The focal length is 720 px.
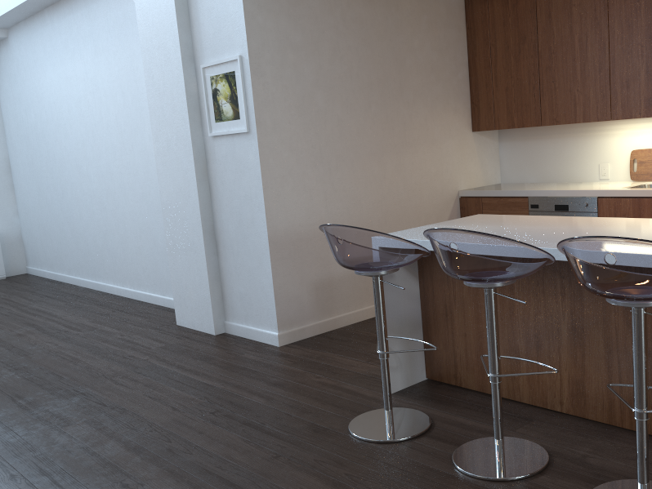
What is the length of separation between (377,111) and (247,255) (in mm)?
1484

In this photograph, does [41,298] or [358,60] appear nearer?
[358,60]

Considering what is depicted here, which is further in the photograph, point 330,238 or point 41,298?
point 41,298

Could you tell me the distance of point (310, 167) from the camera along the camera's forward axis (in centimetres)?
514

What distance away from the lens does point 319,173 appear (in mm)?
5198

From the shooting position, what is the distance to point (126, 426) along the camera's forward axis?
3818 mm

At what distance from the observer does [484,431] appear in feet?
10.8

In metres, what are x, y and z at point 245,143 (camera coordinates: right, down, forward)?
(-0.54, -0.69, 4.97)

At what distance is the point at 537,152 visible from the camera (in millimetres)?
6203

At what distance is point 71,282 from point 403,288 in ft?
20.4

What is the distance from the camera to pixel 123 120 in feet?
22.3

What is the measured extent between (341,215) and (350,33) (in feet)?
4.37

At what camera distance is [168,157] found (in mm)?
5620

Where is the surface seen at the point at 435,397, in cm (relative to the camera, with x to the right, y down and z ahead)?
(57, 81, 377)

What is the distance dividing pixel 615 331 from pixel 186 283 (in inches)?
139

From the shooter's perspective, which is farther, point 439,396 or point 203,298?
point 203,298

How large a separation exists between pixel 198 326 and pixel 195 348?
0.53 m

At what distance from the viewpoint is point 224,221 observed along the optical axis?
534 cm

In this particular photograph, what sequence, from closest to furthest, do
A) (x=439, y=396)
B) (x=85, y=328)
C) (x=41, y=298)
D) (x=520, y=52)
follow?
(x=439, y=396) < (x=520, y=52) < (x=85, y=328) < (x=41, y=298)

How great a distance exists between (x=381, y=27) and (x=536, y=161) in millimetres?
1820

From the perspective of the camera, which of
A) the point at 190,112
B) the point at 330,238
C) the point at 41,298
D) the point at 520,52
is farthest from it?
the point at 41,298

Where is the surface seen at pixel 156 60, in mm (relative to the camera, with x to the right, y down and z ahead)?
(-1267, -1377, 5519)

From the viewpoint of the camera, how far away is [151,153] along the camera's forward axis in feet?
21.3
